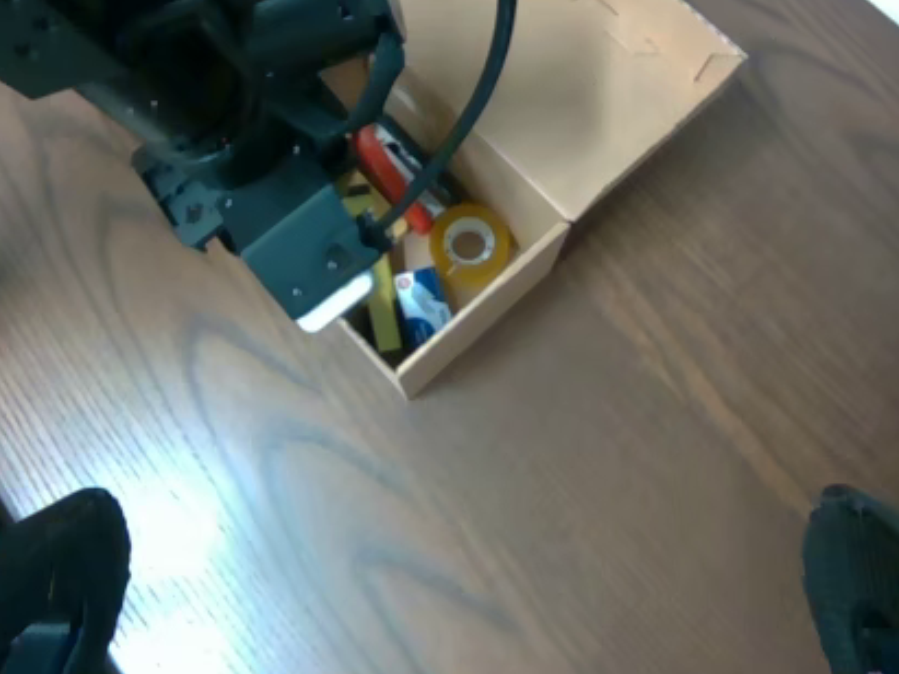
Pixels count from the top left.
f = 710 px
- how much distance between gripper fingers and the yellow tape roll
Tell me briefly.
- Around 411 mm, I'd say.
